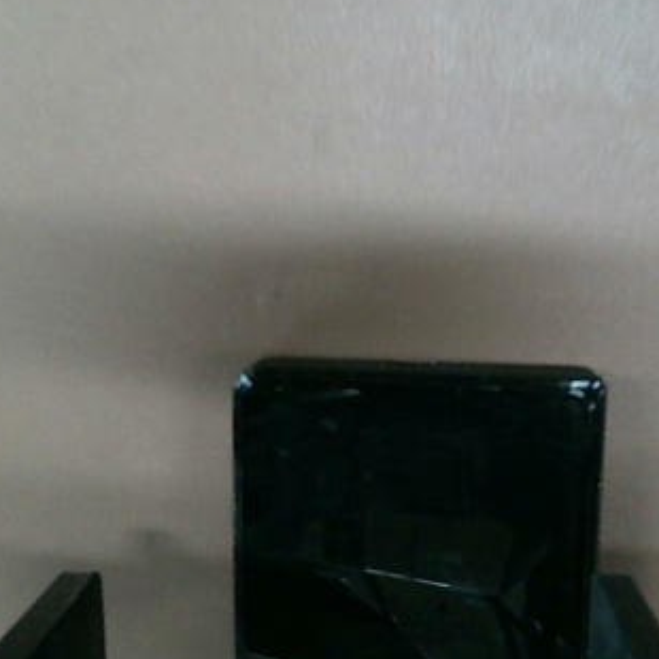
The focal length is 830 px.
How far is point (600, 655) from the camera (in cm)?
14.0
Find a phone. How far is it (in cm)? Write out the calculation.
Pixel: (419, 500)
Edge pixels: (237, 570), (592, 570)
Apparent size = 592 - 237 = 355 px
Real size ~ 6.7 cm
Depth = focal length * real size / apparent size = 830 * 6.7 / 355 = 15.7 cm
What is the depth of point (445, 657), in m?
0.156
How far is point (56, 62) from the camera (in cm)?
15.9
